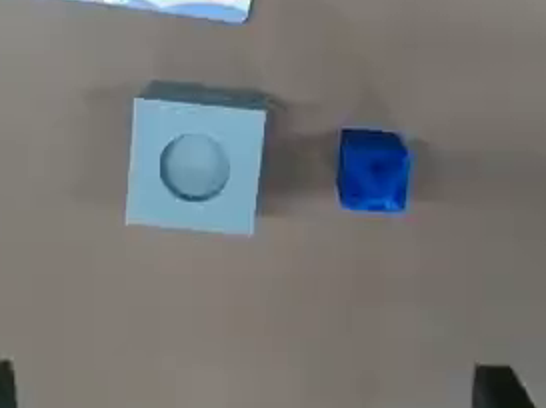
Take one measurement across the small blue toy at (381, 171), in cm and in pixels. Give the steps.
True size ≈ 4.9 cm
Opposite edges: (338, 168), (408, 174)
Size in pixels = √((408 - 338)² + (174 - 168)²) = 70 px
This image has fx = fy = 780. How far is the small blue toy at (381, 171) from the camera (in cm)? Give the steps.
Depth = focal length · true size / size in pixels = 780 · 4.9 / 70 = 54.6 cm
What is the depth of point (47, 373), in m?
0.650
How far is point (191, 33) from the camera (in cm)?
59.5
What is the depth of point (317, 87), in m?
0.606
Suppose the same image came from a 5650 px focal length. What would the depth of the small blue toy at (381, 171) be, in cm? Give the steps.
Depth = focal length · true size / size in pixels = 5650 · 4.9 / 70 = 395.5 cm
